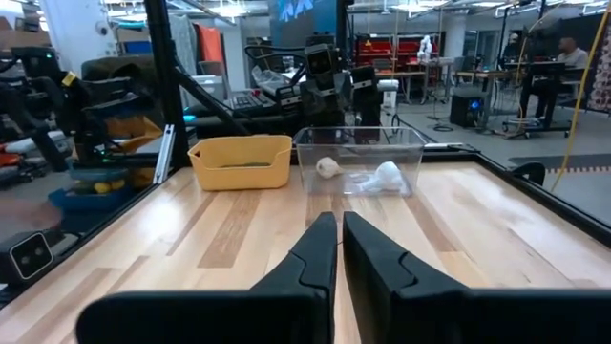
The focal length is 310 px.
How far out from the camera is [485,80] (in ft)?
13.075

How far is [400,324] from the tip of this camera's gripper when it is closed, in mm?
56

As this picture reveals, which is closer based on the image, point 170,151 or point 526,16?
point 170,151

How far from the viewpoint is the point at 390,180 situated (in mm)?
569

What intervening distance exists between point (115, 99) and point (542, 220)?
1091 millimetres

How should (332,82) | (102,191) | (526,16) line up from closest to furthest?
(332,82) < (102,191) < (526,16)

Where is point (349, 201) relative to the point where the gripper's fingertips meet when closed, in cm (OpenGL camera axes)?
(5.8, -2.8, -41.6)

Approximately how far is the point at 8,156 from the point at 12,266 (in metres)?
3.790

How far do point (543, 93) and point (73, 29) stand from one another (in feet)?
18.246

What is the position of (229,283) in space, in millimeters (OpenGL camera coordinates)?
(-87, -119, -338)

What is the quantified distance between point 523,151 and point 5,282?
3.826m

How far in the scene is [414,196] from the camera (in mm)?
536

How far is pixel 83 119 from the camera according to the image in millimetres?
820

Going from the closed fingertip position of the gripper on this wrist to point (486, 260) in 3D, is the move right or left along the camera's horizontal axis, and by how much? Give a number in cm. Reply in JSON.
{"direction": "right", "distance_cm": 19.9}

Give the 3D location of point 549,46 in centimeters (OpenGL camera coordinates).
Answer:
(285.2, 151.3, -364.4)

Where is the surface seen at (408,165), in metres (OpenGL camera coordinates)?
(0.178, 0.014, -0.559)

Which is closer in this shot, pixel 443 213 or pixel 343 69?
pixel 443 213

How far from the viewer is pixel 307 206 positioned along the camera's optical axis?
50.8 centimetres

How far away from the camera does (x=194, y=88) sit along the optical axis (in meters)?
0.782

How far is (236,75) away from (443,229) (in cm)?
419.6

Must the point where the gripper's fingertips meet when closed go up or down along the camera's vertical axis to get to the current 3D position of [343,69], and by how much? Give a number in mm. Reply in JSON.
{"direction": "up", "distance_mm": 219}

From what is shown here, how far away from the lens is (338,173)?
580 mm

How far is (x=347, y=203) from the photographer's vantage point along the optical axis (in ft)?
1.696

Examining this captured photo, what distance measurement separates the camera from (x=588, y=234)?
1.391 feet

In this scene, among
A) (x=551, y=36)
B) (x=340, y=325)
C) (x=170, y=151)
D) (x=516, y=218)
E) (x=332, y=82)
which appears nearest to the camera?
(x=340, y=325)

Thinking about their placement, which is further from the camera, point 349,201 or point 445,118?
point 445,118

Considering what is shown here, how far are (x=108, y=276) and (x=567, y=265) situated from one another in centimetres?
52.6
